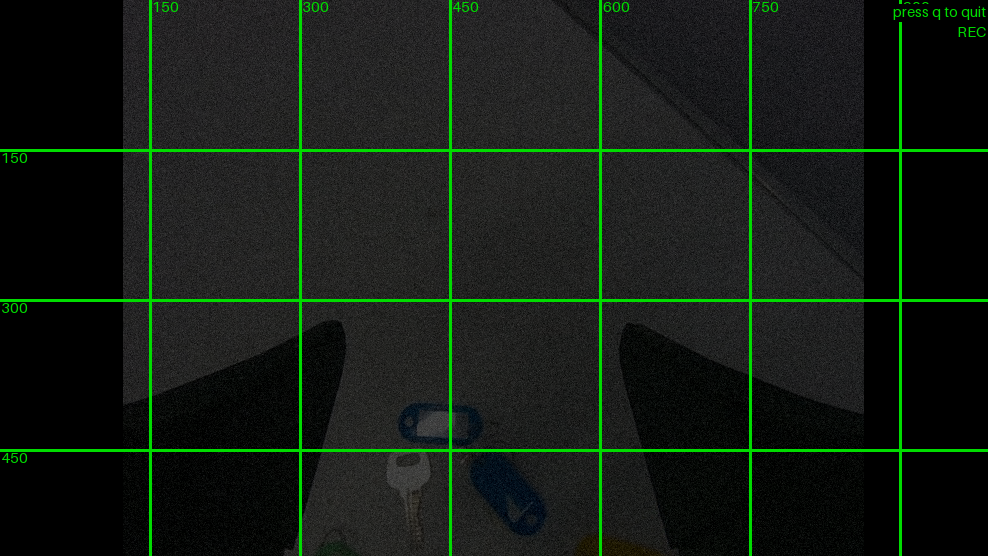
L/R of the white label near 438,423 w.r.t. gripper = Left.
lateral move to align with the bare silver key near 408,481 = Left by 44 mm.
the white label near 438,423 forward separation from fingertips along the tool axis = 23 mm.
